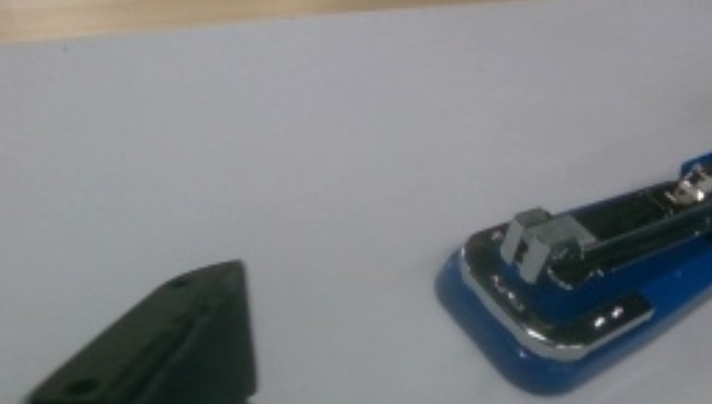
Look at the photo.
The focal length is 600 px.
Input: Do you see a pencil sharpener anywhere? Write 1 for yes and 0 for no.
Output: 0
Input: Where in the image do you see a stapler, and how far from the camera (in inches)?
Output: (652, 252), 7 in
